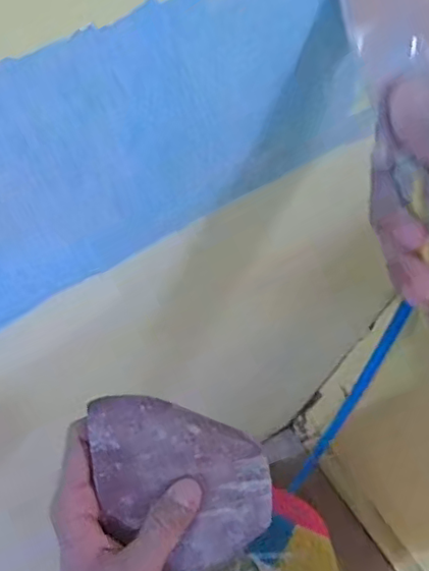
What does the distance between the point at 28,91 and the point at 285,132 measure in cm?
18.7

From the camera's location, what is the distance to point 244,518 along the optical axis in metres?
0.324

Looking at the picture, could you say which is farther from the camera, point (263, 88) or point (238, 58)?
point (263, 88)

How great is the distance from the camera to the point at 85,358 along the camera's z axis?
117.6 centimetres

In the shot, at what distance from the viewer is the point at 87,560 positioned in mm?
298

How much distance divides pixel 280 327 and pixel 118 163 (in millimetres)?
1429

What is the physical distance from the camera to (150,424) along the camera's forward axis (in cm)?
32.2

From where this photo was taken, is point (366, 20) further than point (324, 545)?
No

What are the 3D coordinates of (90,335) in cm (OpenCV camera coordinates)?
(-25.3, 10.3, 117.8)

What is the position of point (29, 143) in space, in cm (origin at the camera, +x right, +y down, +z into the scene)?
(-7.6, -5.8, 24.3)

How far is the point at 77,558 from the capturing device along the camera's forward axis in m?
0.299

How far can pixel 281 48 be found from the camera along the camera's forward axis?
305mm

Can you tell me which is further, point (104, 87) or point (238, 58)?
point (238, 58)

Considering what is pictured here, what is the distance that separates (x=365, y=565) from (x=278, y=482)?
11.48 inches

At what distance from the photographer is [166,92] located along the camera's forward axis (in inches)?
10.80

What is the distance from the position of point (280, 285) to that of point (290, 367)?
238 mm

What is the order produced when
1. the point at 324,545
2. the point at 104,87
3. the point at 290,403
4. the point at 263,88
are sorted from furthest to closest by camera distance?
the point at 290,403 → the point at 324,545 → the point at 263,88 → the point at 104,87

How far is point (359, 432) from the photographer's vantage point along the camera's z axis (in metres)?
1.561

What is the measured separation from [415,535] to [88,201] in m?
1.489

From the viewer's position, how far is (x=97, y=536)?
0.306 metres

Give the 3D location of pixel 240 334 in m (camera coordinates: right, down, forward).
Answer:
(0.069, 0.143, 1.687)

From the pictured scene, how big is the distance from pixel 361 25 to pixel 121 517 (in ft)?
0.894

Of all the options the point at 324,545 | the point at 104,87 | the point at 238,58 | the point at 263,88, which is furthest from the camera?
the point at 324,545
